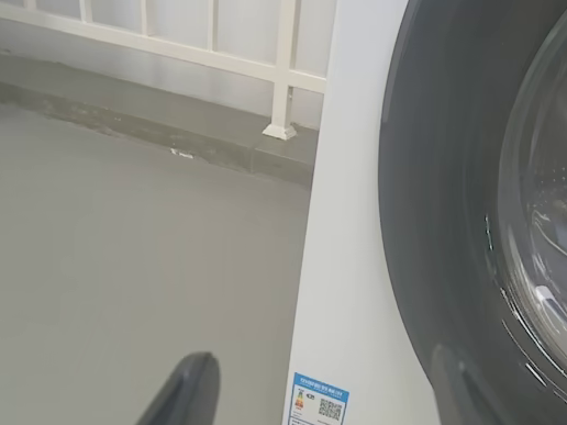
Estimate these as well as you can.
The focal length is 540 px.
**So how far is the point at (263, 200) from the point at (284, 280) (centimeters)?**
28.4 centimeters

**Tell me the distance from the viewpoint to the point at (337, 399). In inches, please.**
22.1 inches

